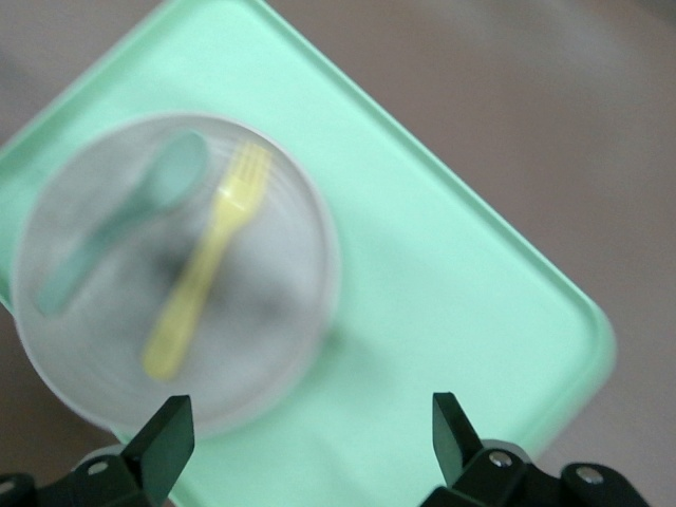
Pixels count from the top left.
Aligning with the plate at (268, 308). Lateral correction? Vertical correction?
3.4cm left and 1.4cm up.
Report the horizontal and vertical correction that brings the gripper in line with the spoon at (176, 168).
9.4cm left and 10.4cm up in the gripper's frame.
Where is the tray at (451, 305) relative to my fingertips, in my own frame?
8.3cm right, 1.6cm up and 9.9cm forward, relative to the hand.
To line the tool tip up with the fork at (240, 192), do you move up or down in the image?
Go up.
State the lateral offset of the fork with respect to the gripper tips.
5.4cm left, roughly.
find the forward offset of the fork from the fingertips along the approach axis
Estimated 11.7cm.
